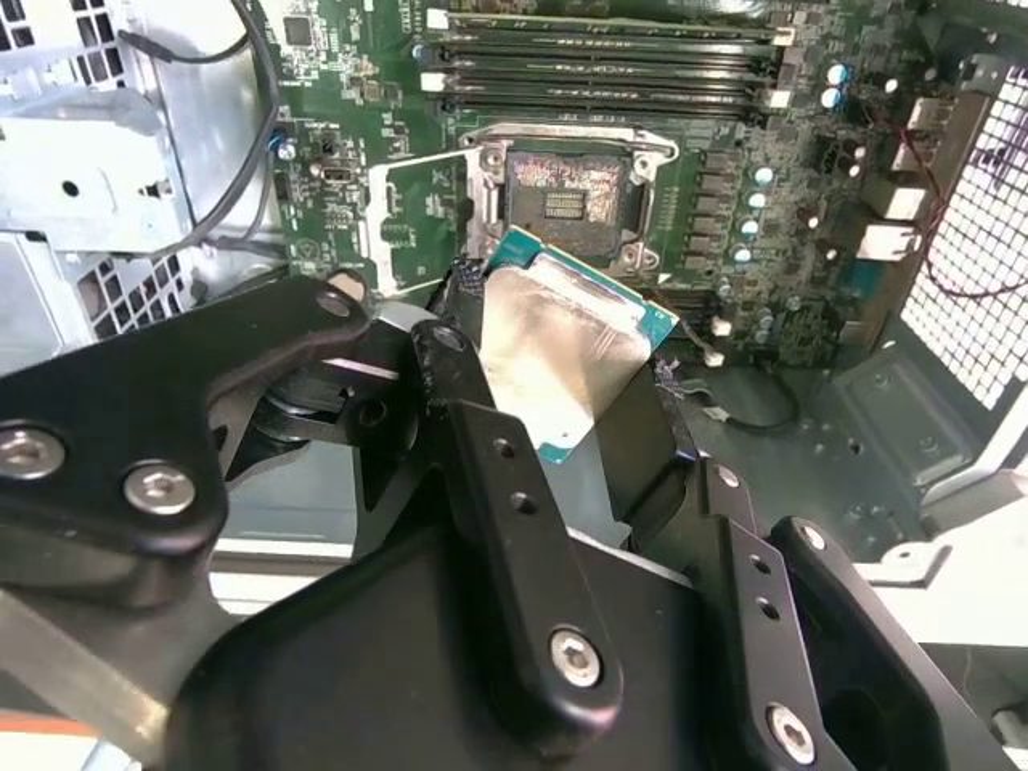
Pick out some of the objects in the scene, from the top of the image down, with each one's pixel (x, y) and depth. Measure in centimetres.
black cable: [138, 42]; 27.9 cm
black cable: [256, 155]; 27.0 cm
green motherboard: [713, 158]; 29.4 cm
metal CPU socket: [575, 204]; 31.2 cm
red wire: [940, 206]; 27.7 cm
black cable: [267, 249]; 34.9 cm
black cable: [794, 413]; 33.2 cm

